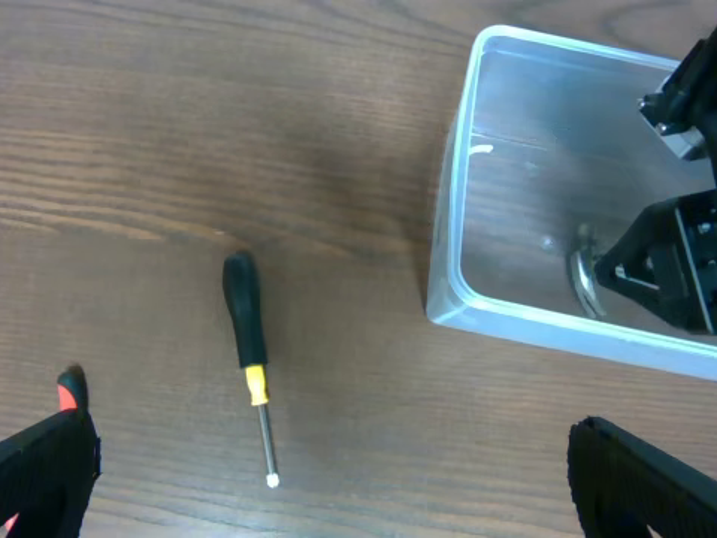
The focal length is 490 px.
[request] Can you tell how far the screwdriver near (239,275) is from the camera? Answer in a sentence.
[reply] From the lens, the screwdriver near (239,275) is about 32.7 cm away.
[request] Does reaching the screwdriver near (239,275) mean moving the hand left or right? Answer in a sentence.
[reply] Aligning the TCP with the screwdriver near (239,275) requires a shift to the left.
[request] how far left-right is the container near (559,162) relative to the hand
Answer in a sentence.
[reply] Seen from the wrist camera, the container near (559,162) is offset from the fingertips by 17.9 cm right.
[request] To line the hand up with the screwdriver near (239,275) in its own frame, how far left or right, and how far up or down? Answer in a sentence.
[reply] To line the gripper up with the screwdriver near (239,275) in its own frame, it should move 6.4 cm left and 7.5 cm down.
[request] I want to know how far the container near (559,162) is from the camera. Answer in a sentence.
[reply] Along the camera's viewing axis, the container near (559,162) is 38.5 cm out.
